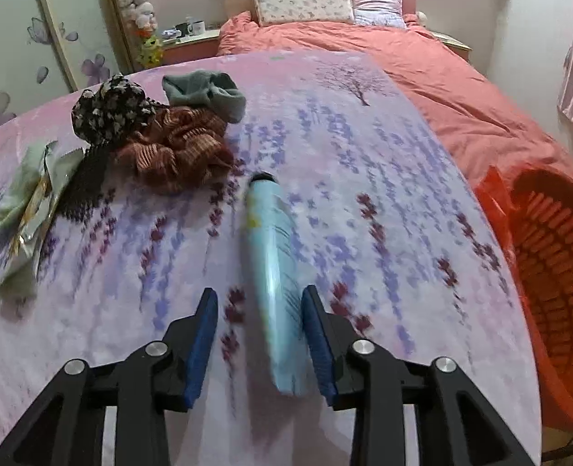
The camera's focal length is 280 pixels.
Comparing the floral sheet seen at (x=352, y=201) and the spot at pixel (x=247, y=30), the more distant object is the spot at pixel (x=247, y=30).
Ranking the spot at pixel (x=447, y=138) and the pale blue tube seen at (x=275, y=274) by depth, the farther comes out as the spot at pixel (x=447, y=138).
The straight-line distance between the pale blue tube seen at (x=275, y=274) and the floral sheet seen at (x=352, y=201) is 8.1 centimeters.
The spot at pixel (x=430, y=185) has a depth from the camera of 17.7 centimeters.
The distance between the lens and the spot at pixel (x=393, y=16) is 149.7 centimeters.
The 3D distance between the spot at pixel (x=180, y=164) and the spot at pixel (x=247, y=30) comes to 168.8 centimeters.
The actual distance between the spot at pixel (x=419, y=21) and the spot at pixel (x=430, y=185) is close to 240.3 centimeters.
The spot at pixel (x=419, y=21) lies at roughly 159.7 centimeters from the camera.
